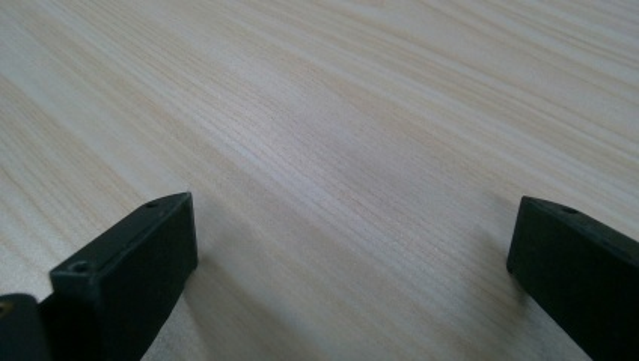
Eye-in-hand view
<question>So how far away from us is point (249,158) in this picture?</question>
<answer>4.6 in.</answer>
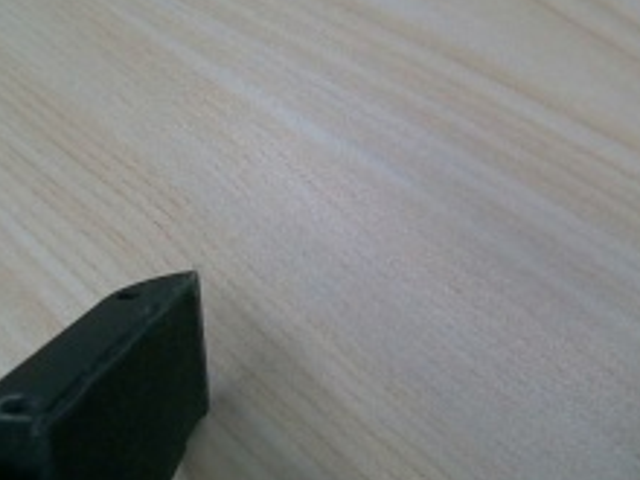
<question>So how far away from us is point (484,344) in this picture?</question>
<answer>4.0 in.</answer>
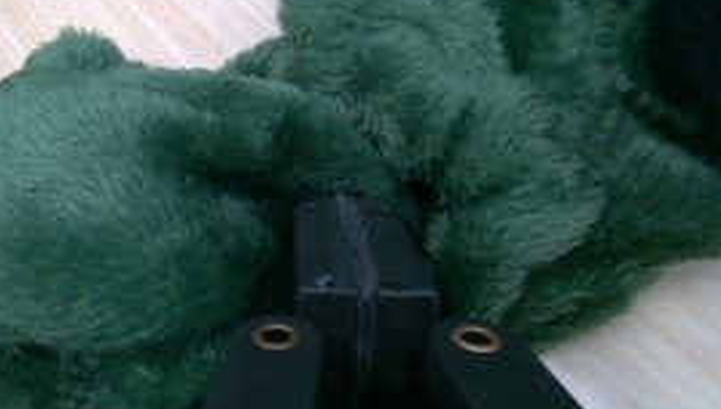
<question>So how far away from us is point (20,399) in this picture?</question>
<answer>3.2 in.</answer>
